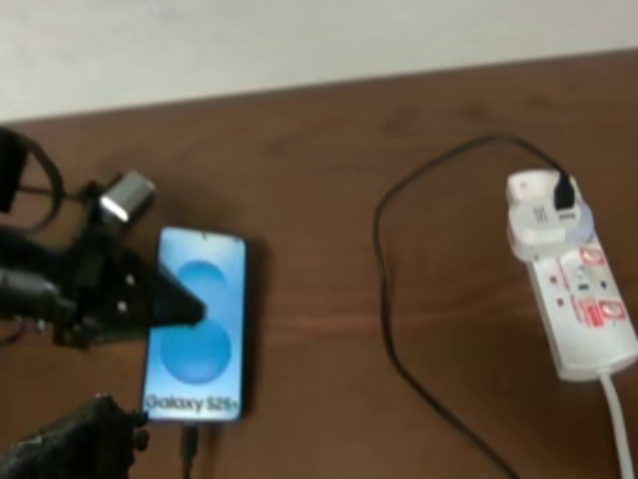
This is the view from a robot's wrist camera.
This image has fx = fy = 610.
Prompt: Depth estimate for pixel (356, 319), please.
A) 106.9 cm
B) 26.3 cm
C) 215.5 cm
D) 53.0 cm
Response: D

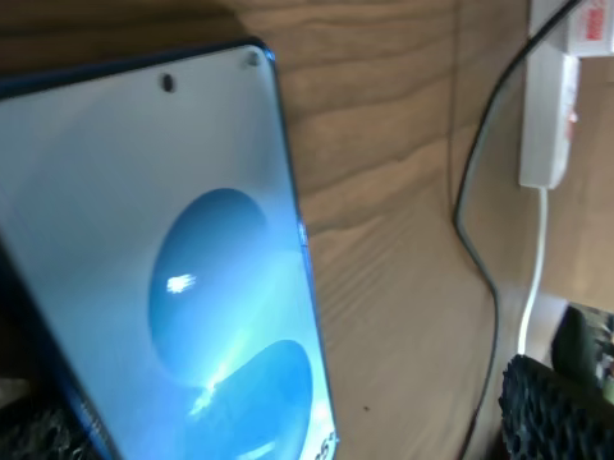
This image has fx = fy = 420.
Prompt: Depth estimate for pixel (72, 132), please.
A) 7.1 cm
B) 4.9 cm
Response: A

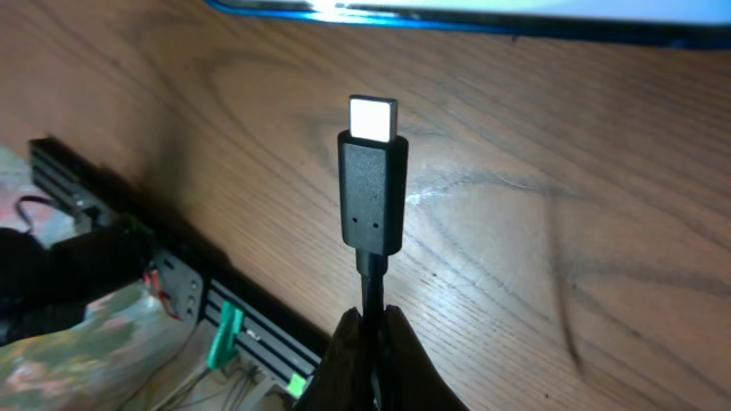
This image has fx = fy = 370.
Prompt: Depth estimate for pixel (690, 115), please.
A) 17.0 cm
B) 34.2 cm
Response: A

